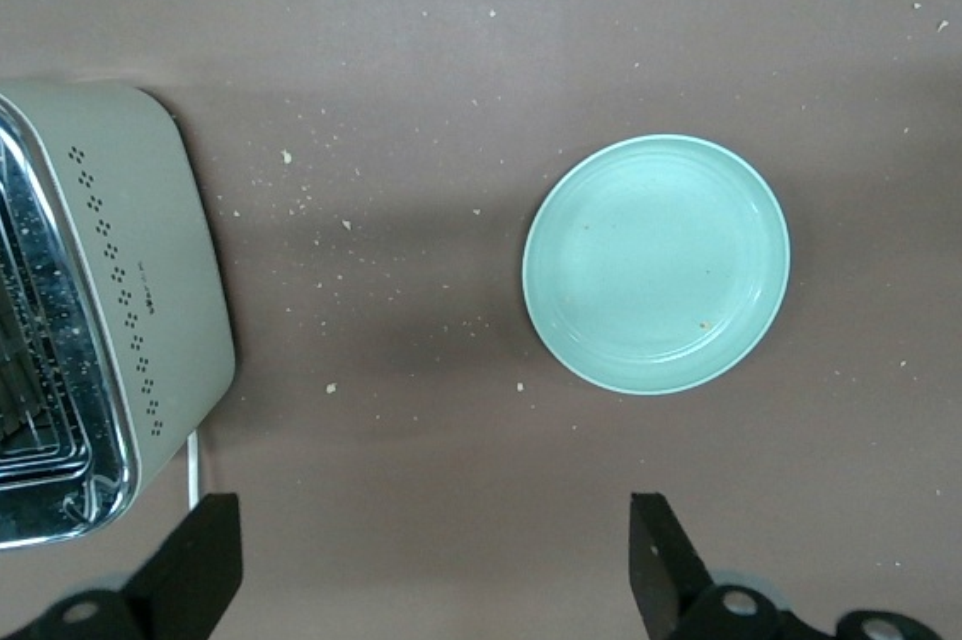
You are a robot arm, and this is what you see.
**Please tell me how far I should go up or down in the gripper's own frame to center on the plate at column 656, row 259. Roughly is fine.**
3 centimeters up

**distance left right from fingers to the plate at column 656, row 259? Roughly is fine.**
14 centimeters to the right

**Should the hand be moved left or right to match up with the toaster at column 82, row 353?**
left

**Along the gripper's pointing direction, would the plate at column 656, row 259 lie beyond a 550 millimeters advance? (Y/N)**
N

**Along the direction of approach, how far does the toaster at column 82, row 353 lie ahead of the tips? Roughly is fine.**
around 16 centimeters

